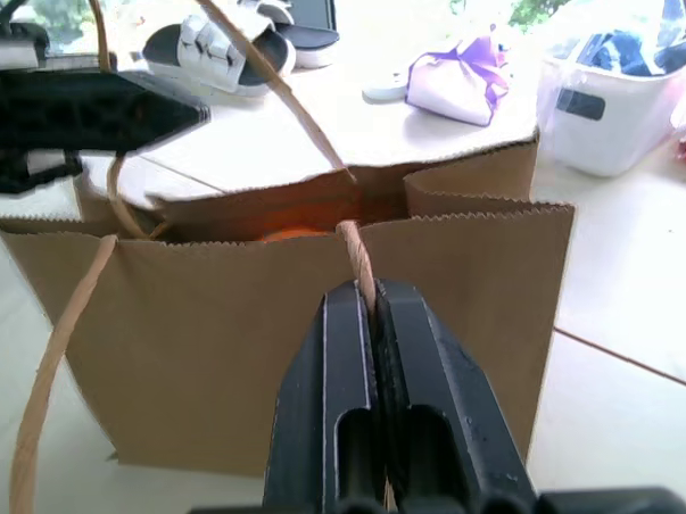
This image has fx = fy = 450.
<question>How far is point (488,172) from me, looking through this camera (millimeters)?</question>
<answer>141 mm</answer>
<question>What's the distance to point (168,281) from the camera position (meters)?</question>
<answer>0.139 m</answer>
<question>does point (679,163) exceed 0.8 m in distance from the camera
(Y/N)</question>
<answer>N</answer>
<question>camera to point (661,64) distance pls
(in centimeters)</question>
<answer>33.4 cm</answer>
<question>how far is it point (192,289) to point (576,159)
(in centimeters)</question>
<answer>34.5 cm</answer>
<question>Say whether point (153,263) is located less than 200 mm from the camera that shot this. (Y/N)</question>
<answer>Y</answer>
